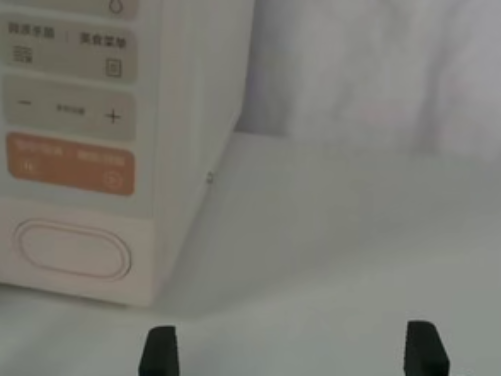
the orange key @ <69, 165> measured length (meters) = 0.058
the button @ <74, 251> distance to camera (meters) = 0.273
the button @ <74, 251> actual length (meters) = 0.056
